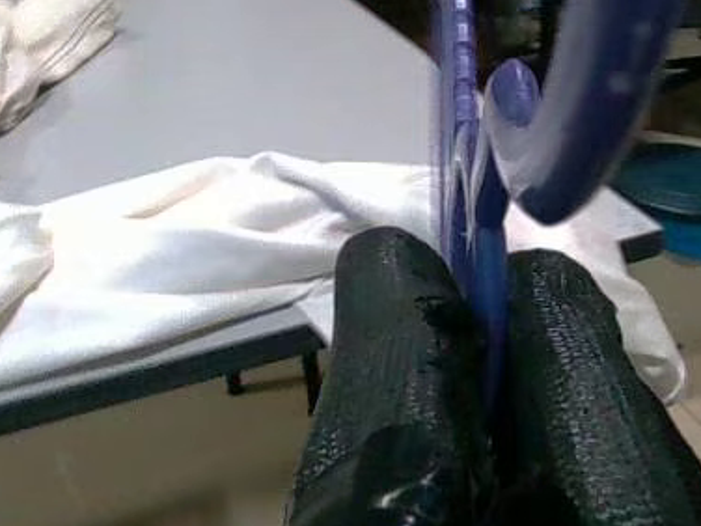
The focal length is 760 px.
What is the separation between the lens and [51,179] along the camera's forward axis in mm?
463

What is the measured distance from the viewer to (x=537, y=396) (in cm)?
6.6

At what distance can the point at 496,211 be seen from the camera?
7.6 cm

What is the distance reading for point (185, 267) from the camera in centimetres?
31.7

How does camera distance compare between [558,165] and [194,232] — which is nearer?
[558,165]

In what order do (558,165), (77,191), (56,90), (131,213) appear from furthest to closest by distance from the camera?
(56,90) > (77,191) > (131,213) > (558,165)

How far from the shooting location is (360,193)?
0.333 m

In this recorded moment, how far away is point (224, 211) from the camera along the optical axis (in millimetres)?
326

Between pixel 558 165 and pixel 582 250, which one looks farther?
pixel 582 250

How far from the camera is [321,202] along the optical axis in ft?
1.083

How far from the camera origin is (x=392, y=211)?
0.330m

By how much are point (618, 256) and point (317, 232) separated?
141 mm

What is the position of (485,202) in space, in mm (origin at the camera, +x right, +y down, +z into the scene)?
(14, -6, 75)

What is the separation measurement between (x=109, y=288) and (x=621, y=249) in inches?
9.32

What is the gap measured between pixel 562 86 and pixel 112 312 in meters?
0.280

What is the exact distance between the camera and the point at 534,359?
0.069m

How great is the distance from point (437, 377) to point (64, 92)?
59.1 cm

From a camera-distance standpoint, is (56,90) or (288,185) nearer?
(288,185)

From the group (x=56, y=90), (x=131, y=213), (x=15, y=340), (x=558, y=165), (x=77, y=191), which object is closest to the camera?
(x=558, y=165)

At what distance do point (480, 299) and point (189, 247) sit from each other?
0.253m

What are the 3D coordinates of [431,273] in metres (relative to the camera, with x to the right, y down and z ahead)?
(0.009, 0.001, 0.080)

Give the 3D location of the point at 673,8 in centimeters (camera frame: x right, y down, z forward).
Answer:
(2.0, -1.6, 4.5)

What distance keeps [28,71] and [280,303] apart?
335 mm
